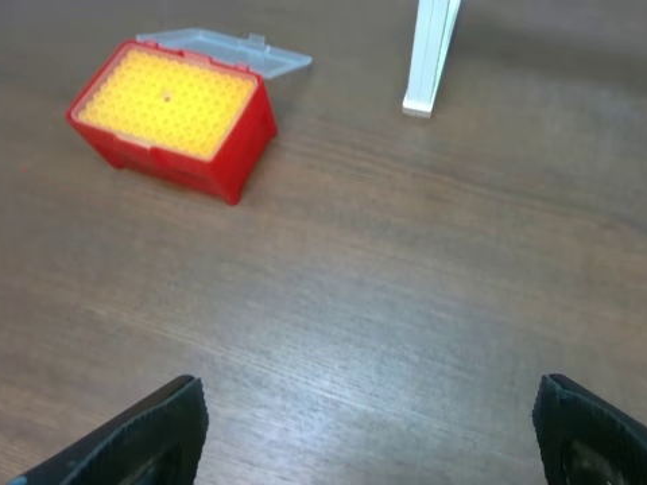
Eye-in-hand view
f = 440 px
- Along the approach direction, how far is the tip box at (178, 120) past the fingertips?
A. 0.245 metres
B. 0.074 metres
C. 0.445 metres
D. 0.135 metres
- A
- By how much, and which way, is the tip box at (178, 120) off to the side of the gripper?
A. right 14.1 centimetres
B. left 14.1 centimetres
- B
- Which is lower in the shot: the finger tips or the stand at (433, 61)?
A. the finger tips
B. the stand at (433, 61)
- A
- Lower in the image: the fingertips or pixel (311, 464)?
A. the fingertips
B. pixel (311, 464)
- B
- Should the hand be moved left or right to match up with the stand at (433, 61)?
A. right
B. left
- A
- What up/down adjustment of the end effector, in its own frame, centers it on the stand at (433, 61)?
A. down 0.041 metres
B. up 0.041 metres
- B
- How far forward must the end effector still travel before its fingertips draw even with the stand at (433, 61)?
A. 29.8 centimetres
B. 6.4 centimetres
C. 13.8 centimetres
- A
